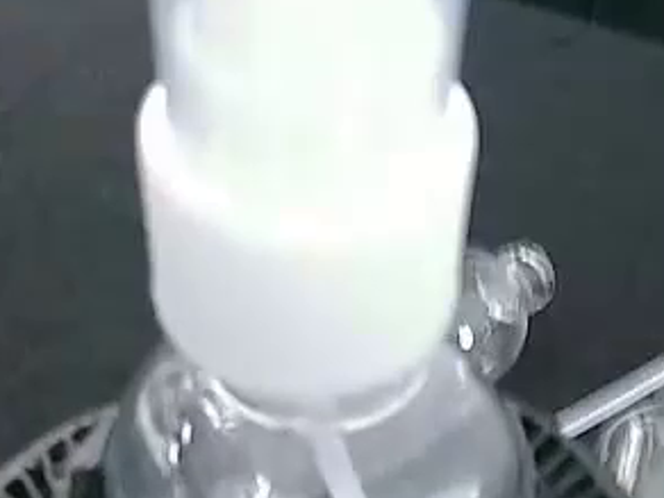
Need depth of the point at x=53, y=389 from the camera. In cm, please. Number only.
27.9

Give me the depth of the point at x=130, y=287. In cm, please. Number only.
30.8

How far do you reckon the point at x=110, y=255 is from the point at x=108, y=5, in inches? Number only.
5.8

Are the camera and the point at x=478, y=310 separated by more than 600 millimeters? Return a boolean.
False

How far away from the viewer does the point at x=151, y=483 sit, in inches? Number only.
4.3

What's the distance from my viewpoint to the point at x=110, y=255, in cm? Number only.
31.8

